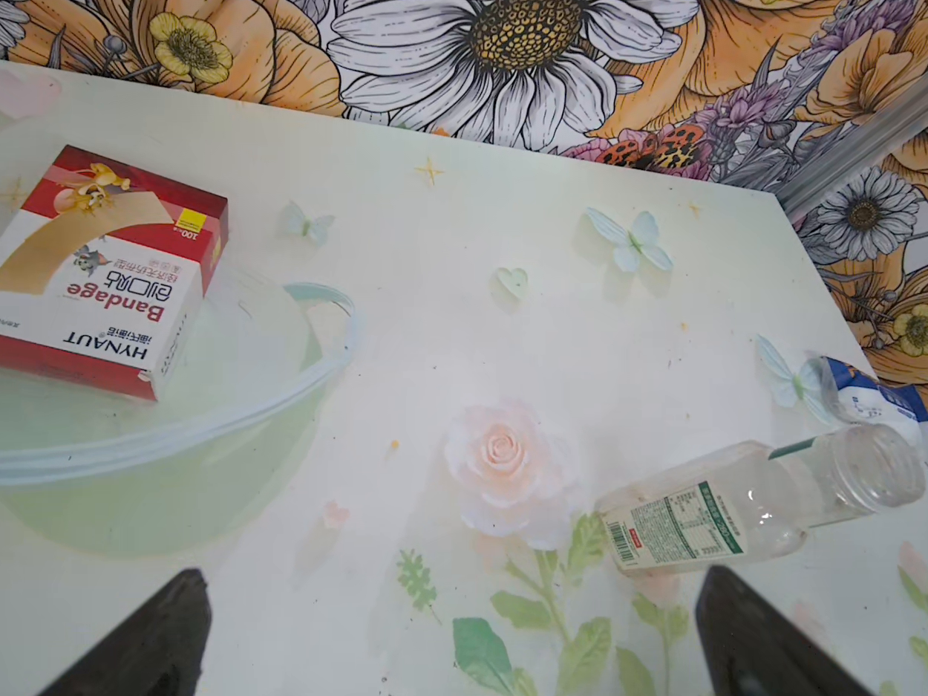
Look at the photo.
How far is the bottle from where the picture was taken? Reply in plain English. 294 millimeters from the camera.
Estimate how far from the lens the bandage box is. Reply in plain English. The depth is 287 millimeters.
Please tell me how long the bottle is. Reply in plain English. About 194 millimeters.
